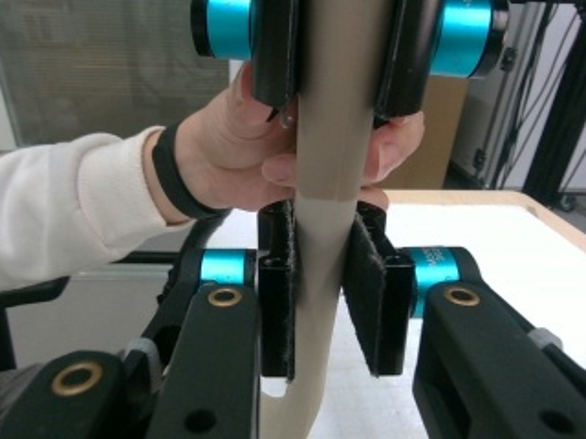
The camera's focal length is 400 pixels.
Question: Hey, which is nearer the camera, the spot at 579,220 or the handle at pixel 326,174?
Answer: The handle at pixel 326,174

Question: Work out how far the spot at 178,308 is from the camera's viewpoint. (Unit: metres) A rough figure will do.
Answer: 0.07 metres

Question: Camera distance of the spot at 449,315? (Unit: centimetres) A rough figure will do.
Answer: 7 centimetres

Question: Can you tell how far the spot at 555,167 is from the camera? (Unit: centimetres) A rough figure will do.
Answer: 135 centimetres

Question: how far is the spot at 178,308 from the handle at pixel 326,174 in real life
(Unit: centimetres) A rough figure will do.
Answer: 4 centimetres

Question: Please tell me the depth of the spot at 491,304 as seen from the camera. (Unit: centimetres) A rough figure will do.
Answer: 7 centimetres

